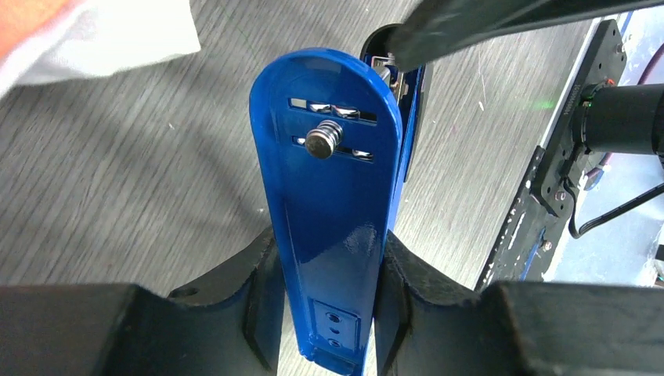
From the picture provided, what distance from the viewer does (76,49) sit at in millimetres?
72

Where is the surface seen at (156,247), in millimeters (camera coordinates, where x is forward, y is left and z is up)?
(143, 74, -24)

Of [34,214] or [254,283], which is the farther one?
[34,214]

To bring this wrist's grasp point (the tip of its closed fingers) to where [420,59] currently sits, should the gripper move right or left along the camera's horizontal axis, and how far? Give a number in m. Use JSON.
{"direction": "right", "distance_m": 0.025}

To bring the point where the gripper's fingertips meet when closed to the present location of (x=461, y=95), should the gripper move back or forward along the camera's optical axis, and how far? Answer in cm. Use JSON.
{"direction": "forward", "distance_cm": 8.9}

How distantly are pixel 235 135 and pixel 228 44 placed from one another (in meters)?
0.039

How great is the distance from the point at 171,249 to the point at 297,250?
67 millimetres

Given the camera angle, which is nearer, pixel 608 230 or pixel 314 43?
pixel 314 43

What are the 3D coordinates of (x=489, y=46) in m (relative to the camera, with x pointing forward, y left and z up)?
(0.247, -0.116, 0.106)

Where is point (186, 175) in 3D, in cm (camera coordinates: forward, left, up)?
(14.4, 6.2, 0.6)

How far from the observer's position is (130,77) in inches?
4.98

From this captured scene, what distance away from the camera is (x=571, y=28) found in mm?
312

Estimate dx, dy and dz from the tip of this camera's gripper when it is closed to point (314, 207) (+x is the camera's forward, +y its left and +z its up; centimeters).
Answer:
(-5.2, 0.3, 1.3)

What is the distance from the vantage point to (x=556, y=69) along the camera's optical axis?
0.309 m

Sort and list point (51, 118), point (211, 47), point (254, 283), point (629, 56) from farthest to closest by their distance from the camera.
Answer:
1. point (629, 56)
2. point (211, 47)
3. point (51, 118)
4. point (254, 283)

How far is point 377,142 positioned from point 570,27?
345mm

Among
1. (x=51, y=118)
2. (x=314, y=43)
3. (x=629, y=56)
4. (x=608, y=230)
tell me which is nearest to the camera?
(x=51, y=118)

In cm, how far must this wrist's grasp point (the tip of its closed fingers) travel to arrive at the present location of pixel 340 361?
6.0

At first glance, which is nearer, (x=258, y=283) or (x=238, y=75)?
(x=258, y=283)

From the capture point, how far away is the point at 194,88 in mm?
140

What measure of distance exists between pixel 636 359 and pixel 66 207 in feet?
0.509

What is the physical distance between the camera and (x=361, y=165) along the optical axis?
82 millimetres

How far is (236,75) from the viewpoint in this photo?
149 mm

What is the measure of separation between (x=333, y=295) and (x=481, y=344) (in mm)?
83

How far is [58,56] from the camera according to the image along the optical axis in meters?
0.070

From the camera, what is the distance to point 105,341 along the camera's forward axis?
3.4cm

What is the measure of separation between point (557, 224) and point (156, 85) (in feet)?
1.287
